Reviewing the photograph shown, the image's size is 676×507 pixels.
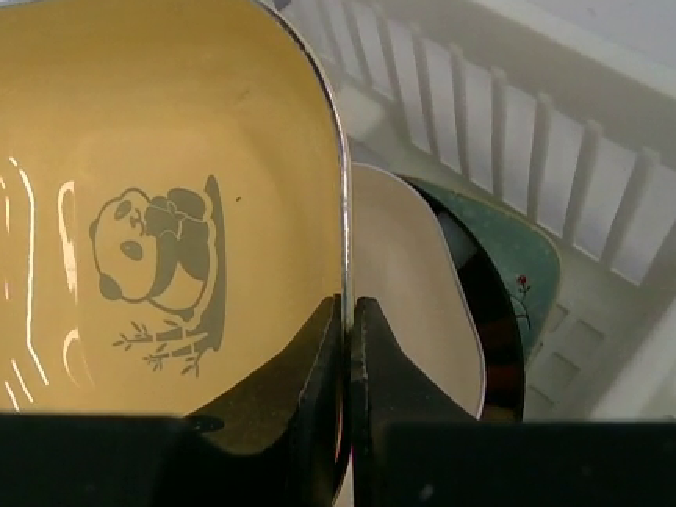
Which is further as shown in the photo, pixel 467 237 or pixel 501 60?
pixel 467 237

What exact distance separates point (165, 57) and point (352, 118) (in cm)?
18.1

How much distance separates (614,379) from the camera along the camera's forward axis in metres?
0.219

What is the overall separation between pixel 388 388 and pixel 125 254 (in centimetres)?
12.8

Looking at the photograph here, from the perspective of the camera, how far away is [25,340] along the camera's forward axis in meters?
0.198

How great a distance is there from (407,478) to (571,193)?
0.255 m

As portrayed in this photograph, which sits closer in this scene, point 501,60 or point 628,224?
point 501,60

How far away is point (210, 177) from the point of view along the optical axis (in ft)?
0.611

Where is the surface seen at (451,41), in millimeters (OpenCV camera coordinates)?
(46, -86, 244)

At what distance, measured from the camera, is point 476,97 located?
0.263 m

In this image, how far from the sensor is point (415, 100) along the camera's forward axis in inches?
12.14

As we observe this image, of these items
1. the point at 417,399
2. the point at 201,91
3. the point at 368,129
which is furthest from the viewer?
the point at 368,129

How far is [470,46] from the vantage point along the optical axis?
237 mm

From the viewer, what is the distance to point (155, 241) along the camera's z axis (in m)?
0.191

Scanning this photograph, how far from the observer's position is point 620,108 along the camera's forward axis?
202 millimetres

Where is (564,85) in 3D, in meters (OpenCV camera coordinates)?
(0.081, -0.060, 0.213)

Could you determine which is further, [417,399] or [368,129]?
[368,129]

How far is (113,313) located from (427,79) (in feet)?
0.571

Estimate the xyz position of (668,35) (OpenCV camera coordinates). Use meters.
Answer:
(0.205, -0.135, 0.363)

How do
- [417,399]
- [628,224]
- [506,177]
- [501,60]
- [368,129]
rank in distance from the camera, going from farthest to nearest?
1. [368,129]
2. [506,177]
3. [628,224]
4. [501,60]
5. [417,399]

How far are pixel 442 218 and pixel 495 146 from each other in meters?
0.042

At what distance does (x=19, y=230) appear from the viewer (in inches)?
7.89
